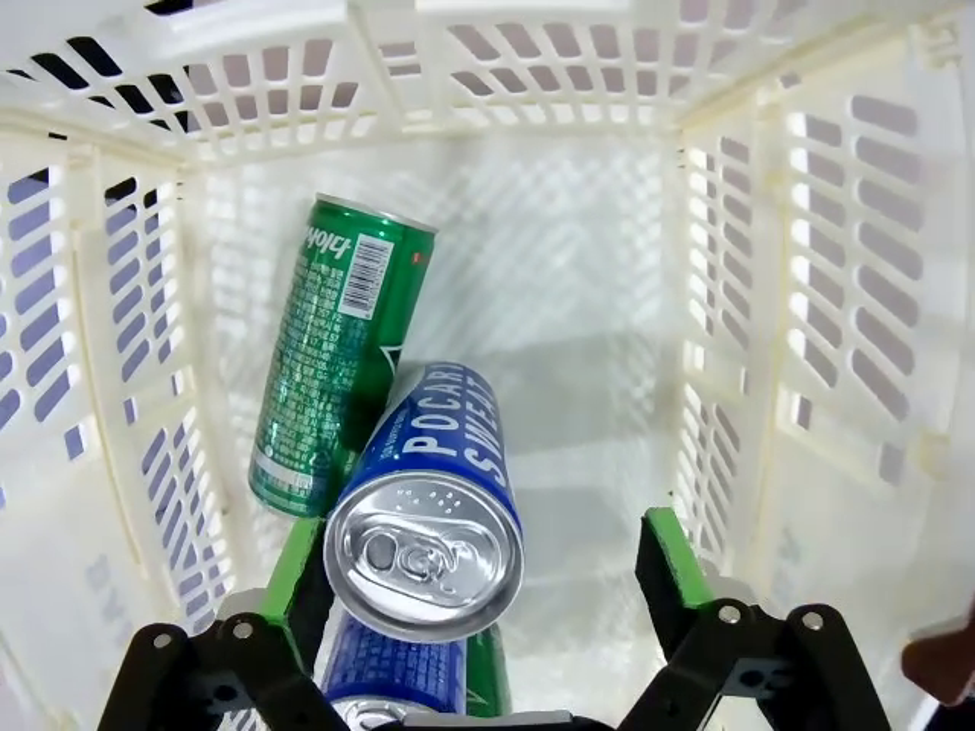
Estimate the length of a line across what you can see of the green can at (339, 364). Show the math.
Real size ≈ 5.0 cm
Opposite edges: (276, 345), (392, 381)
Apparent size = sqrt((392 - 276)^2 + (381 - 345)^2) = 121 px
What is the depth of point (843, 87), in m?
0.110
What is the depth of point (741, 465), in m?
0.193
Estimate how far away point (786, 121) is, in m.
0.141
